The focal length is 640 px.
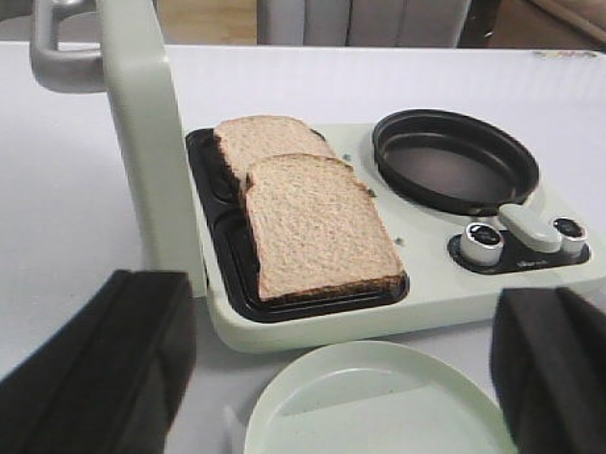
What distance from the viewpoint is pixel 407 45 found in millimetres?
1446

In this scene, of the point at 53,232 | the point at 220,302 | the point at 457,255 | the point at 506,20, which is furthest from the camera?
the point at 506,20

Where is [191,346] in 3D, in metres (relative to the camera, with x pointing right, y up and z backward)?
(-0.018, -0.019, -0.110)

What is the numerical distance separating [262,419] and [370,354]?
3.76 inches

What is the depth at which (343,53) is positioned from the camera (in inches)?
37.74

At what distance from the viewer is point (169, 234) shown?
36.4 cm

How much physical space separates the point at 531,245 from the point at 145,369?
44.9 centimetres

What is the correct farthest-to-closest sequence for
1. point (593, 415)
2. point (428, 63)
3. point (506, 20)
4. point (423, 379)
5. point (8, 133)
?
point (506, 20) > point (428, 63) > point (8, 133) > point (423, 379) > point (593, 415)

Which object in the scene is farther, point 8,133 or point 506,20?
point 506,20

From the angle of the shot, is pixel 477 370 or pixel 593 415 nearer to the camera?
pixel 593 415

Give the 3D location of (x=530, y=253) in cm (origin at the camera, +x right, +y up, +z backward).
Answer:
(19.0, -2.2, -53.4)

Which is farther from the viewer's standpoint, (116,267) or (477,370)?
(116,267)

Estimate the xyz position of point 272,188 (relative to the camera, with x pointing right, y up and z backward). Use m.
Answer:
(-0.024, 0.030, -0.512)

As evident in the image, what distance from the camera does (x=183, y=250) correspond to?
0.375 metres

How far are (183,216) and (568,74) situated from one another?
865 millimetres

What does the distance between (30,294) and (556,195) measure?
471mm

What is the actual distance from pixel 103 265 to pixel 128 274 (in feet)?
1.508

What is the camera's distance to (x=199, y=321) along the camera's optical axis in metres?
0.510

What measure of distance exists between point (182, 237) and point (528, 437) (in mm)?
294

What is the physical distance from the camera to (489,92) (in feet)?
3.023

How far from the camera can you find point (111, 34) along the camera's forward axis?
343 millimetres

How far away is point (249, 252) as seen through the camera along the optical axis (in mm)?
502

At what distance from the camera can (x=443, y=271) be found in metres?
0.506
